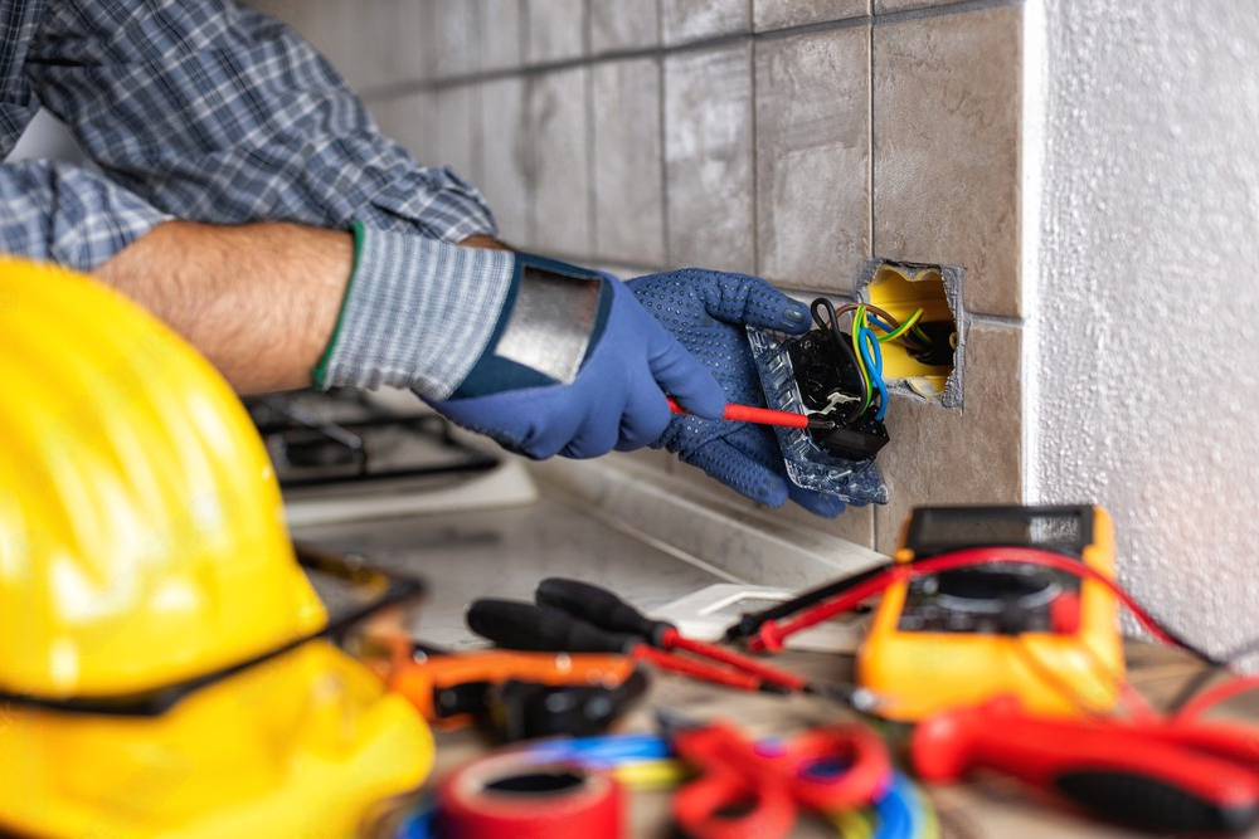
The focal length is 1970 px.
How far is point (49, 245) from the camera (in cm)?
104.0
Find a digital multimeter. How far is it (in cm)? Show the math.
Position in the image: (999, 616)
Endpoints: (858, 652), (1109, 591)
Size in pixels = √((1109 − 858)² + (652 − 591)²) = 258 px
Physical size ≈ 11.7 cm
Depth = focal length × physical size / size in pixels = 1970 × 11.7 / 258 = 89.3 cm
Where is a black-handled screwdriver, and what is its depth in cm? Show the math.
Position in the image: (586, 640)
Endpoints: (467, 610), (774, 686)
Size in pixels = √((774 − 467)² + (686 − 610)²) = 316 px
Physical size ≈ 15.6 cm
Depth = focal length × physical size / size in pixels = 1970 × 15.6 / 316 = 97.3 cm
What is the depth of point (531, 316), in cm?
109.5
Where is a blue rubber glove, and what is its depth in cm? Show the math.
Position in the image: (596, 388)
Endpoints: (442, 413), (704, 365)
Size in pixels = √((704 − 442)² + (413 − 365)²) = 266 px
Physical size ≈ 15.2 cm
Depth = focal length × physical size / size in pixels = 1970 × 15.2 / 266 = 112.6 cm
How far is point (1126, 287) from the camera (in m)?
1.05
